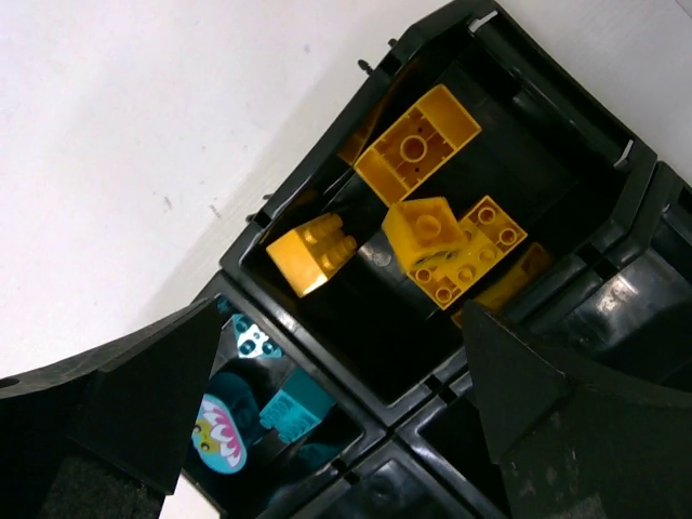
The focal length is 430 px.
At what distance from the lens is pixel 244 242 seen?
8.11 inches

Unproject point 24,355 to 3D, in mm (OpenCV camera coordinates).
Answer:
(-286, 85, 362)

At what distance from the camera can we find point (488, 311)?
129mm

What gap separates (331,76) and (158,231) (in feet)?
0.542

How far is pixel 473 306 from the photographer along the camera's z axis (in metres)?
0.139

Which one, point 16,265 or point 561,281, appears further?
point 16,265

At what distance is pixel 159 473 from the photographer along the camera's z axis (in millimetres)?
105

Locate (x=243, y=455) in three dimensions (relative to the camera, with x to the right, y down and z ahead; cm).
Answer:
(-7.7, 13.7, 29.1)

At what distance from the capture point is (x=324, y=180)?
8.36 inches

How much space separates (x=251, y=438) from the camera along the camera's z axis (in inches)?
11.70

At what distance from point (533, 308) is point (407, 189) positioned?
83mm

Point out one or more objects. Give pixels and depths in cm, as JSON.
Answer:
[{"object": "yellow bricks", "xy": [433, 233], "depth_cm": 21.8}]

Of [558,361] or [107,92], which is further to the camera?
[107,92]

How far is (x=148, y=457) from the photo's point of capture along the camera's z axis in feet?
0.328

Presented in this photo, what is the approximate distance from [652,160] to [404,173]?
113 mm

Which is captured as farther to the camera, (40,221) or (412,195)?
(40,221)

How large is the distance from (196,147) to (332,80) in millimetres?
103

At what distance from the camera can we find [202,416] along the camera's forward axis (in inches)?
11.41
